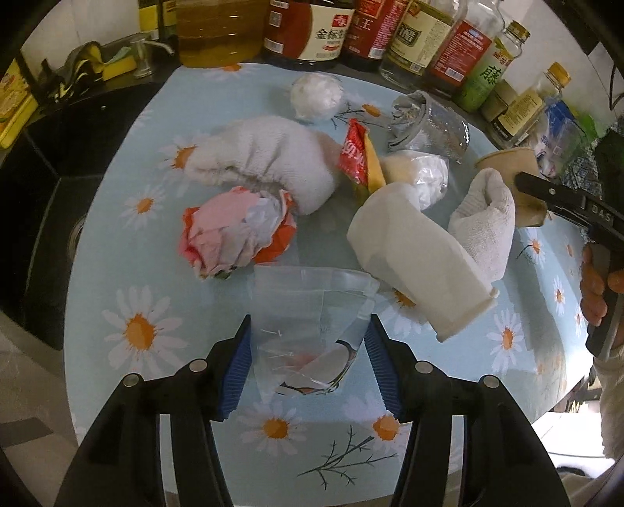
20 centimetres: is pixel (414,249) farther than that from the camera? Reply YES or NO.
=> NO.
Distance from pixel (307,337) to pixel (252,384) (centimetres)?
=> 5.7 centimetres.
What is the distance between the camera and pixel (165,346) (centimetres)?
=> 12.0 centimetres.
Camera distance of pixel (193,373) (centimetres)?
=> 6.9 centimetres.
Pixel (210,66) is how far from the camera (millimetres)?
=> 197 millimetres.
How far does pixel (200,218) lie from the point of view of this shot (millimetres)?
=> 107 millimetres.
